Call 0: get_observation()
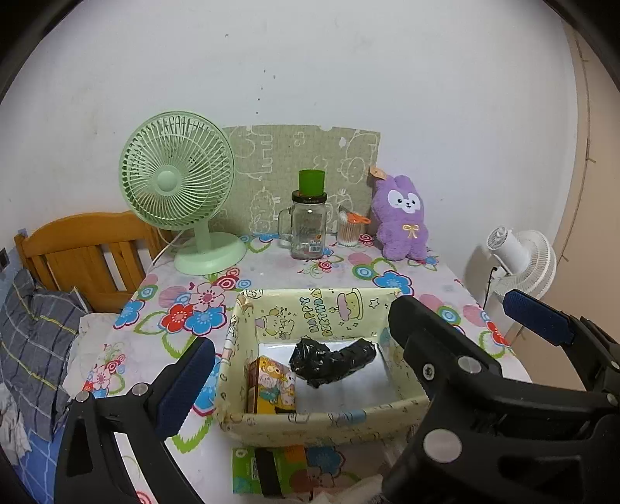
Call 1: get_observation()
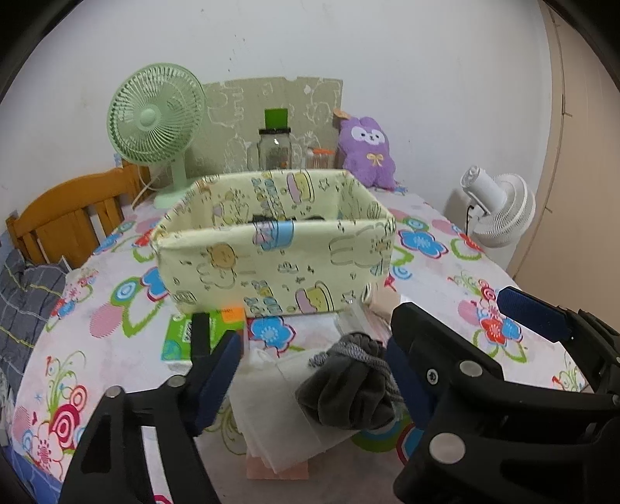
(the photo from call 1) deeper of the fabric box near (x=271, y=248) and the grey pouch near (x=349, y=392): The fabric box.
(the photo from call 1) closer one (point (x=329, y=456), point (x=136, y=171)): Point (x=329, y=456).
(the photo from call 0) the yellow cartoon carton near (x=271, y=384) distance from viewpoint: 221 mm.
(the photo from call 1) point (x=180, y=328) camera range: 175 mm.
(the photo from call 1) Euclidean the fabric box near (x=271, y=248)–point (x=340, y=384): 102 mm.
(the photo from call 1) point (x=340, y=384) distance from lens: 117 mm.
